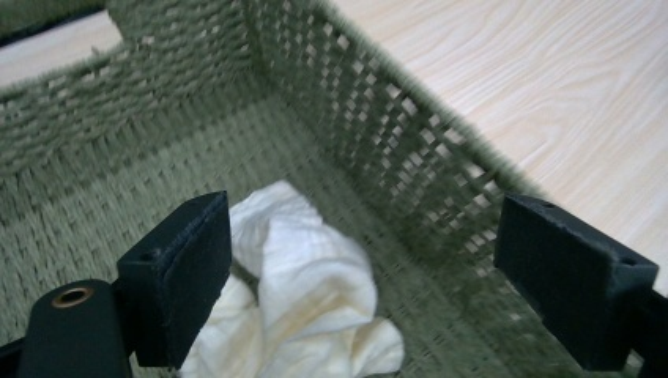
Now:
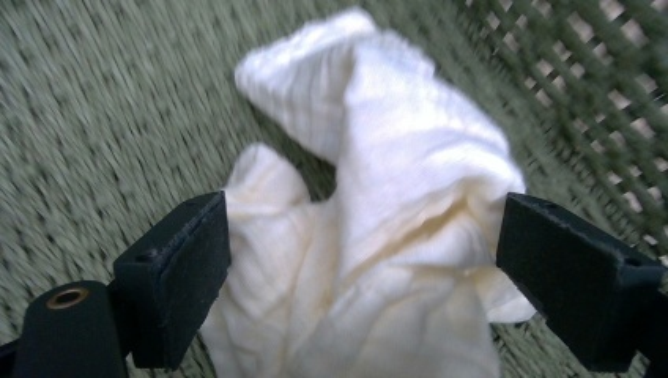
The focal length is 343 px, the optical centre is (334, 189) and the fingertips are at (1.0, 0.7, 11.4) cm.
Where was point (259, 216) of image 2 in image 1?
[224, 318]
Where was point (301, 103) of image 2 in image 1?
[246, 247]
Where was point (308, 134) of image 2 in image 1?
[251, 265]
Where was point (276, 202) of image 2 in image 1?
[234, 308]
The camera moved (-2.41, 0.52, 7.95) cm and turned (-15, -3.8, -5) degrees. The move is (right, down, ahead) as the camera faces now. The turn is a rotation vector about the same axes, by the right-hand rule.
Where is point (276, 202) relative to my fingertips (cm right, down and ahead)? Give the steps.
Match in image 1: (234, 308)
Lens distortion: small
Corrected for the turn = (234, 308) rotated by (15, 3.8, 5) degrees = (257, 205)
Shift in x = 257 − 276 = -19 px
Pixels from centre = 257 − 334 = -77 px
Depth = (focal length × move right − pixels from centre × move ahead) ÷ shift = (343 × (-2.41) − (-77) × 7.95) ÷ (-19) = (-826.63 − (-612.15)) ÷ (-19) = -214.48 ÷ (-19) = 11.3 cm
Right of the camera = (x − centre x) × depth ÷ focal length = (276 − 334) × 11.3 ÷ 343 = -1.9 cm
Down from the camera = (y − centre y) × depth ÷ focal length = (202 − 189) × 11.3 ÷ 343 = 0.4 cm
Offset = (right, down, depth) − fingertips = (-1.9, 0.4, 11.3) − (1.0, 0.7, 11.4) = (-2.9, -0.3, -0.1) cm
Between the fingers? maybe
